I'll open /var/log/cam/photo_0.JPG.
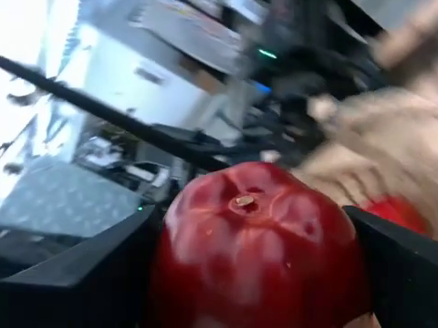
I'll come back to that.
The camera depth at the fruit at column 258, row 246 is 0.07 m.
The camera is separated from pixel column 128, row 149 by 5.12 m.
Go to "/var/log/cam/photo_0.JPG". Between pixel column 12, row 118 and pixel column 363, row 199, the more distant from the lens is pixel column 12, row 118.
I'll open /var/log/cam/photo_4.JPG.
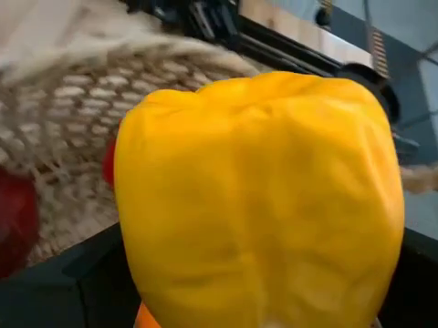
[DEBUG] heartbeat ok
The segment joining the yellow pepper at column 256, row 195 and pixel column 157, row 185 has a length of 0.02 m.
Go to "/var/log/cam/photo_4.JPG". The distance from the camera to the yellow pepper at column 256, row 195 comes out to 0.06 m.
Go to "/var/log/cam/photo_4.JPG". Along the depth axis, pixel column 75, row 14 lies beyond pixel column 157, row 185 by 0.36 m.
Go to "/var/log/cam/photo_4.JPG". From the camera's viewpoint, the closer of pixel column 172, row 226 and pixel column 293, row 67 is pixel column 172, row 226.
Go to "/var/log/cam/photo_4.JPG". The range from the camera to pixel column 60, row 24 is 0.41 m.
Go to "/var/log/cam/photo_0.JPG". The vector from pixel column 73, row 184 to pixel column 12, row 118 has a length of 2.41 m.
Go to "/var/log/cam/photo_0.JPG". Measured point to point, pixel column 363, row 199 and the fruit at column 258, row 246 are 0.41 m apart.
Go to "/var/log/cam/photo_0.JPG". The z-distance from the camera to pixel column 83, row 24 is 4.49 m.
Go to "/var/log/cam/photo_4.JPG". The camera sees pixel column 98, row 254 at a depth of 0.07 m.
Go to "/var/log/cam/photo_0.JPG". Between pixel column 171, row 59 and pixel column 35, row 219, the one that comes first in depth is pixel column 35, row 219.
